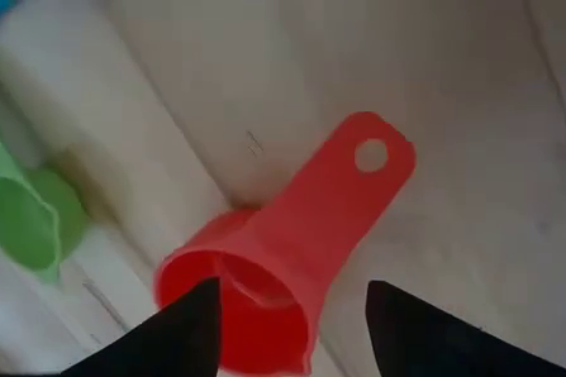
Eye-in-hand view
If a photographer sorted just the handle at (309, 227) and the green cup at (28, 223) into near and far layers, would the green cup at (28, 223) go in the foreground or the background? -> the background
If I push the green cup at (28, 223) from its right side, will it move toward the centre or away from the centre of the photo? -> away from the centre
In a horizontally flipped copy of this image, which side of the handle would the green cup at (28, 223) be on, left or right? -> right
